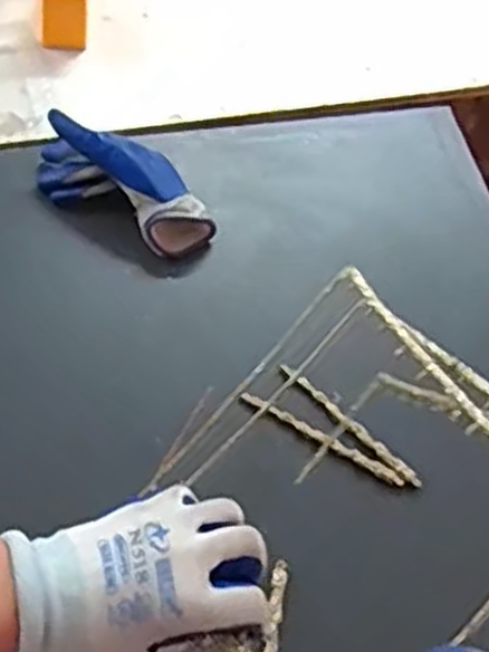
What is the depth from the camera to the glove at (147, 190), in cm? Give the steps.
Edge pixels: (44, 147), (215, 235)
Actual size across the view ≈ 18.8 cm
Size in the image = √((215 - 44)² + (235 - 147)²) = 192 px
Focal length ≈ 880 px
Distance from the camera = focal length · actual size / size in the image = 880 · 18.8 / 192 = 86.2 cm
